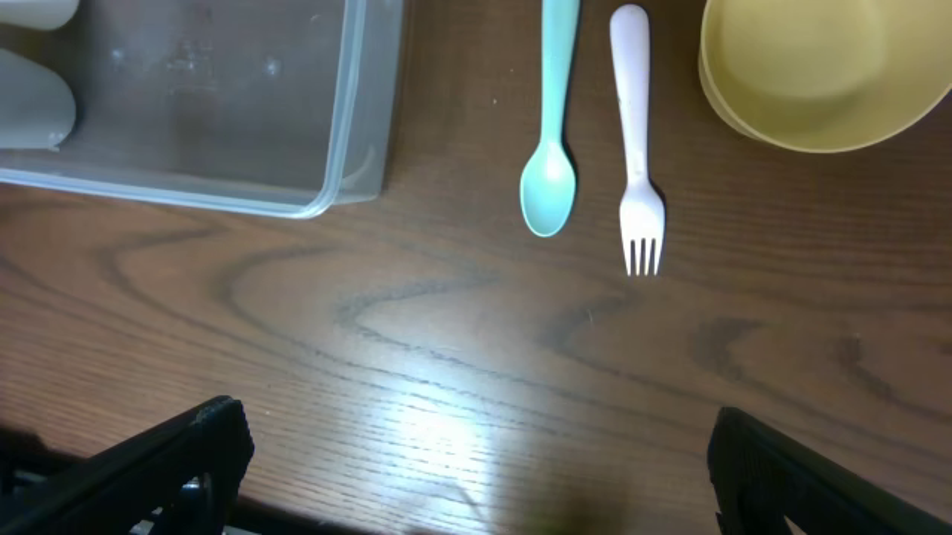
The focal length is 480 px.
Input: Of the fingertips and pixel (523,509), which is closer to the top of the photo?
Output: The fingertips are nearer the top of the photo than pixel (523,509).
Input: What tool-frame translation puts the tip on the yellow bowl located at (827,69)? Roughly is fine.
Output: Travel 20 cm to the right, 6 cm up and 22 cm forward.
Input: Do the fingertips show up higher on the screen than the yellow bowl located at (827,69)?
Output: No.
